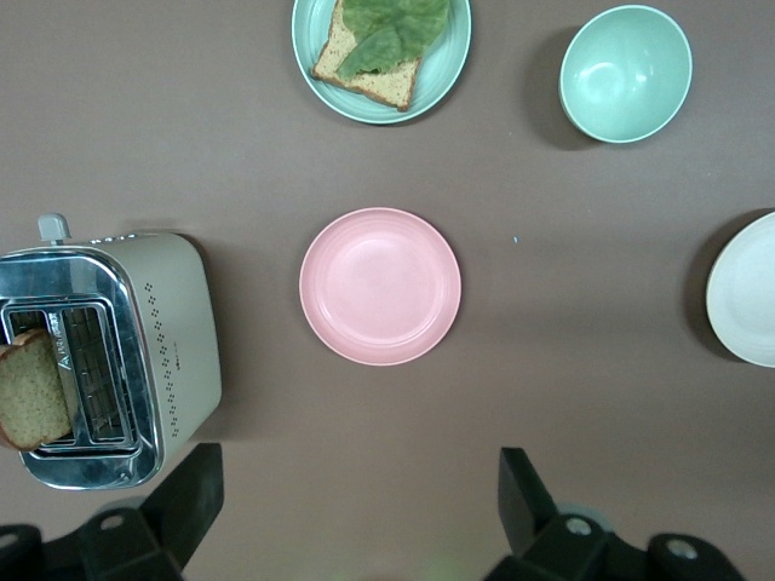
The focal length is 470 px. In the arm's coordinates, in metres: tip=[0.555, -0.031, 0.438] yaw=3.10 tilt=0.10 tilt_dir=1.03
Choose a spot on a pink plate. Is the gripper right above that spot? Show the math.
Pink plate: pixel (379, 285)
Spot straight below the gripper: (399, 284)
Gap right in the image ≈ -0.025 m
Gap up in the image ≈ 0.000 m
Image right, in the arm's axes = (cos(yaw), sin(yaw)) = (cos(3.10), sin(3.10)) = (-0.999, 0.042)
Image up, in the arm's axes = (-sin(yaw), cos(yaw)) = (-0.042, -0.999)
Move = gap right × image right + gap up × image up = -0.025 × (-0.999, 0.042) + 0.000 × (-0.042, -0.999) = (0.025, -0.001) m
Target = tip + move = (0.555, -0.031) + (0.025, -0.001) = (0.580, -0.032) m
Distance to move = √(0.025² + (-0.001)²) = 0.025 m
Lined up (within 0.02 m)? 0.025 ≥ 0.02, so no
